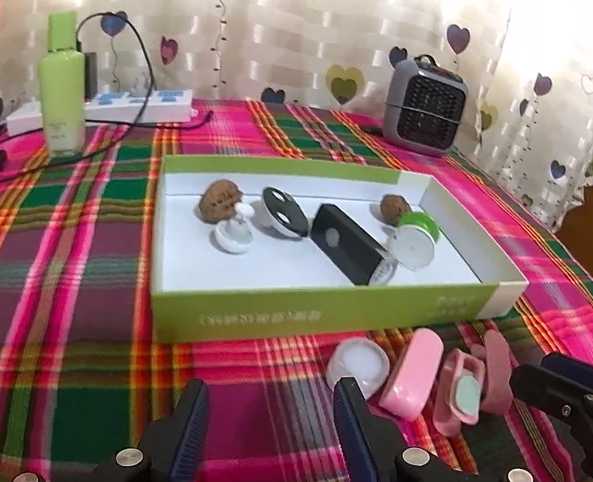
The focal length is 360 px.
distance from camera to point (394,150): 19 in
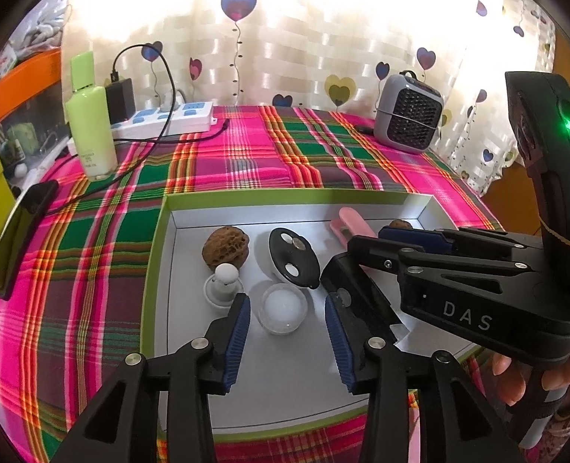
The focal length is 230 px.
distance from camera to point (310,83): 16 in
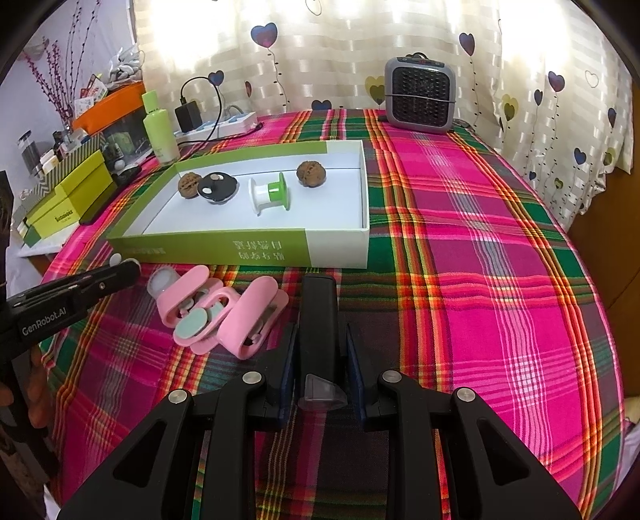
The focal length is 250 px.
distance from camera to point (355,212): 8 in
